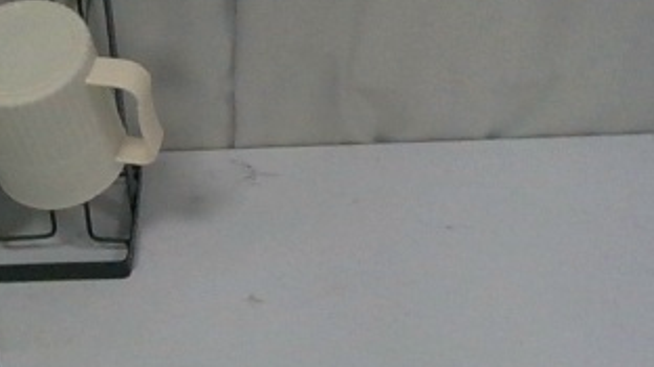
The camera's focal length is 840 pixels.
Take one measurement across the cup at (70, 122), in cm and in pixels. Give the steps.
True size ≈ 11.7 cm
Edges: (13, 2), (103, 189)
Apparent size = √((103 - 13)² + (189 - 2)²) = 208 px
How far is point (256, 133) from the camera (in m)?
0.640
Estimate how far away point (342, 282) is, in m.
0.512
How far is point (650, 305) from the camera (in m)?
0.488
